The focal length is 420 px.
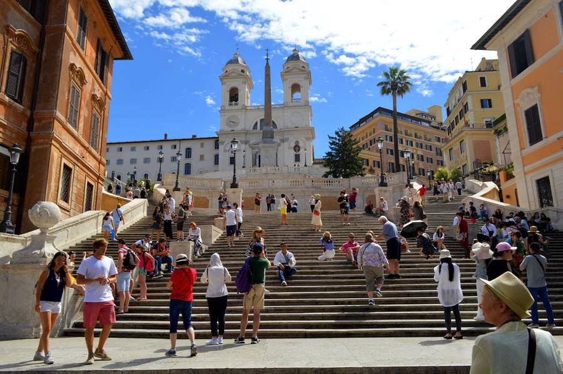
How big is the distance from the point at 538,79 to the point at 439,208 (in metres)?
8.90

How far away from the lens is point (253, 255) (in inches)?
326

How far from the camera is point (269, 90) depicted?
6669cm

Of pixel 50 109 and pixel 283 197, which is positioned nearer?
pixel 50 109

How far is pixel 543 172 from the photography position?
21.6 meters

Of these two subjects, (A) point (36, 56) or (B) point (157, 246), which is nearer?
(B) point (157, 246)

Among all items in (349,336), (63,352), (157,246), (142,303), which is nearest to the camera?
(63,352)

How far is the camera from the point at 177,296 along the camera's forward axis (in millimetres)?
7234

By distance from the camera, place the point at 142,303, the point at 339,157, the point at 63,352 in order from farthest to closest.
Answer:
the point at 339,157 > the point at 142,303 > the point at 63,352

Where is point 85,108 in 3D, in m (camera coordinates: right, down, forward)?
(-10.35, -4.14, 22.39)

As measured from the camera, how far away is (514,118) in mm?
24312

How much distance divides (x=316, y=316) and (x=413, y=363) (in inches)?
151

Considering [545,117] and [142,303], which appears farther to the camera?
[545,117]

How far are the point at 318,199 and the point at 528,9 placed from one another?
50.8 feet

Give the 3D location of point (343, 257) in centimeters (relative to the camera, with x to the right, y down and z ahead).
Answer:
(216, 245, 1475)

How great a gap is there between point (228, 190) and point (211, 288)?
728 inches

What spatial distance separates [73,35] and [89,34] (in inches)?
119

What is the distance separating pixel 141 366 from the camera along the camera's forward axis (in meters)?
6.03

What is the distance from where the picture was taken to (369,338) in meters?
8.52

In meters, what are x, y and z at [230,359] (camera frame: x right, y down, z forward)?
(-0.78, 2.63, 6.47)

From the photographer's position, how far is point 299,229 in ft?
63.0

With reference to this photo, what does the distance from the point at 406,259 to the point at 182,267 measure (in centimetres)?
872

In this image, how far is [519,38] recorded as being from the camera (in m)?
23.8
